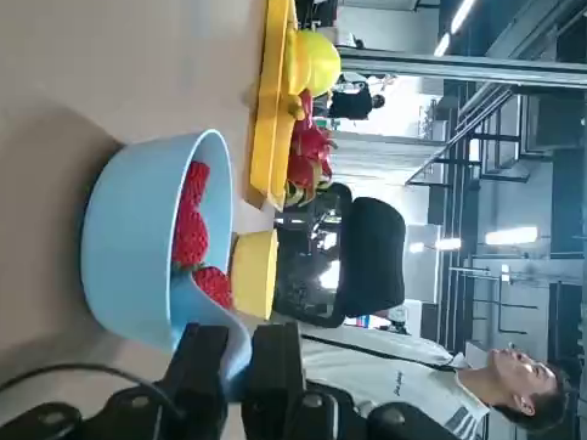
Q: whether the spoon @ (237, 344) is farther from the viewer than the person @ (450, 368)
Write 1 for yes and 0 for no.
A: 0
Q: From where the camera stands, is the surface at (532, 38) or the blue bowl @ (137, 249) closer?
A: The blue bowl @ (137, 249).
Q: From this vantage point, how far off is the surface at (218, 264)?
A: Roughly 11.7in.
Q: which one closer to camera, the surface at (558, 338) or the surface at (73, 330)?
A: The surface at (73, 330).
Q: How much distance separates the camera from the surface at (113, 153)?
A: Roughly 9.1in.
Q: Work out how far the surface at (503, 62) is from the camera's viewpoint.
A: Roughly 39.4in.
